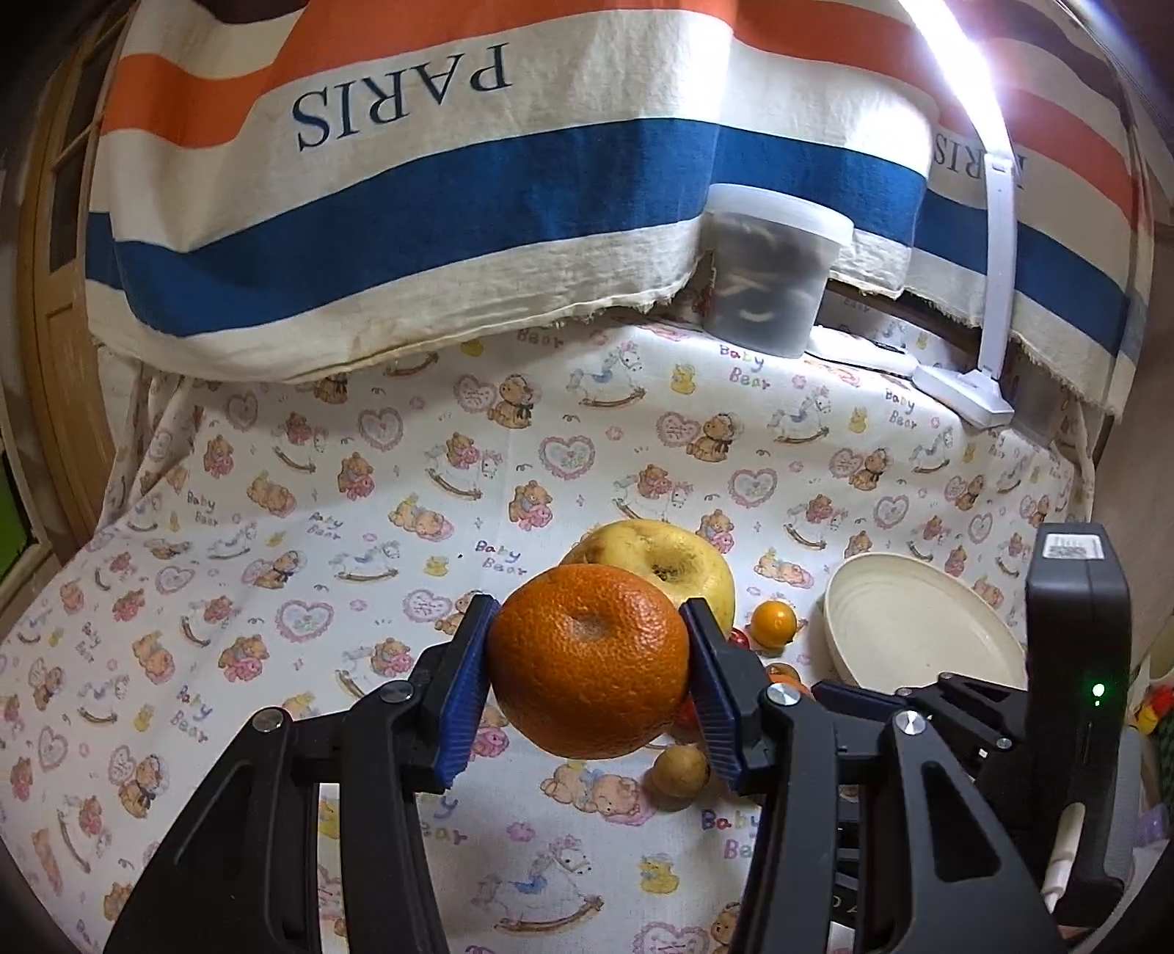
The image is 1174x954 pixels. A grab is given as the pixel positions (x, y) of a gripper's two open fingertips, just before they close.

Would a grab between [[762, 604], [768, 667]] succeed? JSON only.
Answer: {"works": true}

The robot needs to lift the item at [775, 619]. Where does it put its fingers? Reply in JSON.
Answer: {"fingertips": [[758, 602], [775, 670]]}

